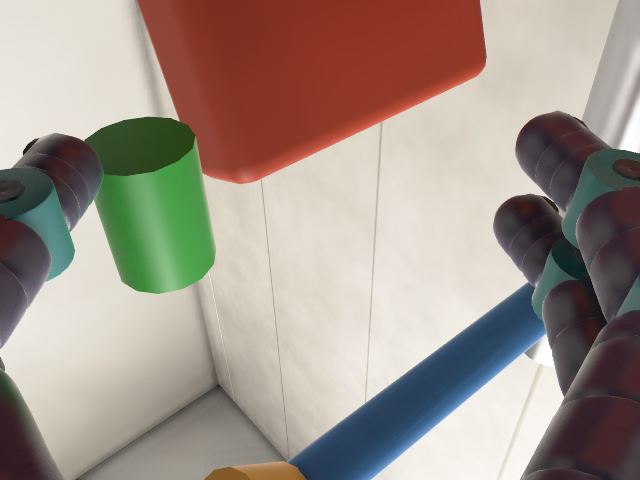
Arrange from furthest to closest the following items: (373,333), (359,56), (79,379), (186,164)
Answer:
(79,379), (373,333), (359,56), (186,164)

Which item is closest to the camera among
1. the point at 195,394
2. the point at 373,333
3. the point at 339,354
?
the point at 373,333

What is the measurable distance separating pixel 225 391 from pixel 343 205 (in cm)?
127.3

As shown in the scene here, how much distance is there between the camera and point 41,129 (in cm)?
116.8

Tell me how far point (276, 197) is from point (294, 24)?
2.822 feet

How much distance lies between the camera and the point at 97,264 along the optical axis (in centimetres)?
142.1

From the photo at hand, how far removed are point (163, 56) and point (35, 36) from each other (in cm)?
103.2

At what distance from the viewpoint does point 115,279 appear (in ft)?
4.858

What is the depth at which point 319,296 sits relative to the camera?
111.7cm

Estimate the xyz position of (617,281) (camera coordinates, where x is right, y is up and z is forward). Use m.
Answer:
(0.041, -0.006, 0.078)

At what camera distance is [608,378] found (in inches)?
2.42

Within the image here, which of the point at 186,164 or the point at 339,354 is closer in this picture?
the point at 186,164

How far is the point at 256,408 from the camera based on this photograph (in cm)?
178.7

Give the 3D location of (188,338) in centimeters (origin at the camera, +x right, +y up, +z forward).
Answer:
(-41.1, -30.8, 178.3)

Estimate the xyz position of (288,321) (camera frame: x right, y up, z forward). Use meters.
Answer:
(-0.071, -0.184, 1.289)

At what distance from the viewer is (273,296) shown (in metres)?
1.292

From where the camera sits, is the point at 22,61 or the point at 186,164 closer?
the point at 186,164

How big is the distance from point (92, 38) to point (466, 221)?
0.861 meters

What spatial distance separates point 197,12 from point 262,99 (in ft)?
0.123

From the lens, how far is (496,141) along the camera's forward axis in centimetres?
62.7

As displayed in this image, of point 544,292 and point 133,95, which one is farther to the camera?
point 133,95

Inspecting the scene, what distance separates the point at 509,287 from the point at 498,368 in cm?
36.3

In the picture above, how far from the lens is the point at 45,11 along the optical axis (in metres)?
1.067
